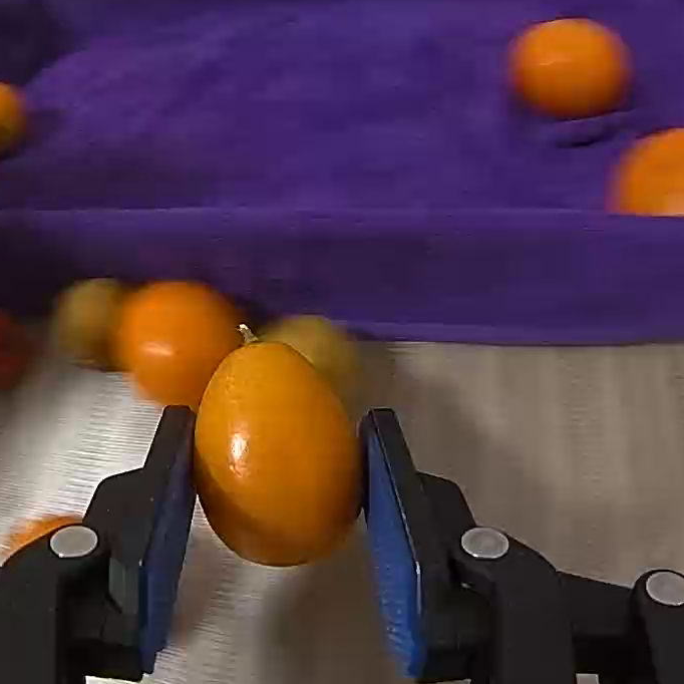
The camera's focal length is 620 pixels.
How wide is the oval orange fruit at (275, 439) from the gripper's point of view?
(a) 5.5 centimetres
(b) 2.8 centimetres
b
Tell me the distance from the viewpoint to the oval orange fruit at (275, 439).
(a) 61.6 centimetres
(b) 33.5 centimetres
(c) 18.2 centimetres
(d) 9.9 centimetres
d
